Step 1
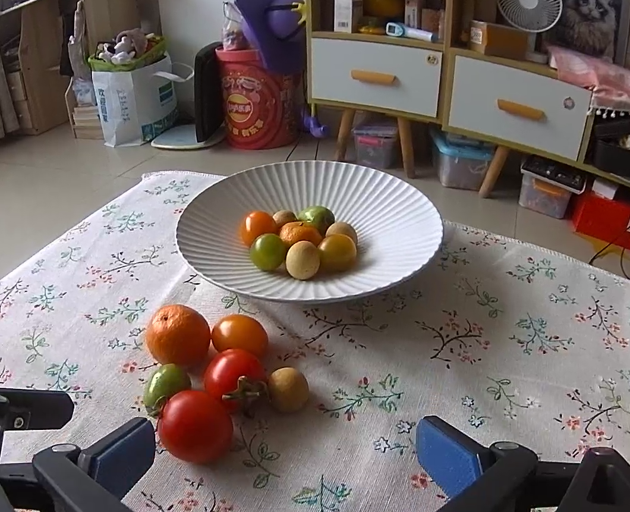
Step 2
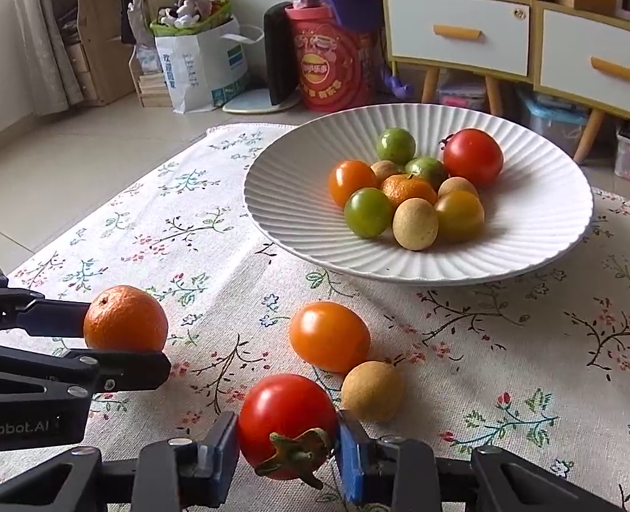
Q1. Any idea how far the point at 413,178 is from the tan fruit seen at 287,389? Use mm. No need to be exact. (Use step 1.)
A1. About 1107 millimetres

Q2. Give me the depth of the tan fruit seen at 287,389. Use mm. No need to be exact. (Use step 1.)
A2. About 235 millimetres

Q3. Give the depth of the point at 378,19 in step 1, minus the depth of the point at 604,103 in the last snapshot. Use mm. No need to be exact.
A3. 281 millimetres

